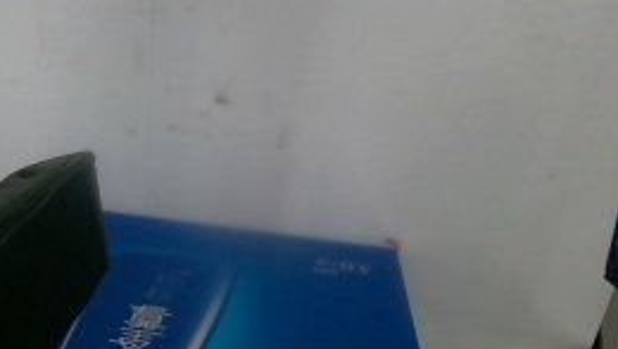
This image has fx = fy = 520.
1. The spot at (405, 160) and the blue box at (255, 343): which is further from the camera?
the spot at (405, 160)
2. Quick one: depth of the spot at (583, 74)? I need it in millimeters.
~280 mm
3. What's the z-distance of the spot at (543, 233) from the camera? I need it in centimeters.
~31.6 cm
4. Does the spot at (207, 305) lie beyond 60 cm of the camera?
no
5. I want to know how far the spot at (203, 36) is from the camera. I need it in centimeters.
~27.5 cm
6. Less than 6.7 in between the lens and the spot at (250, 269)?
no
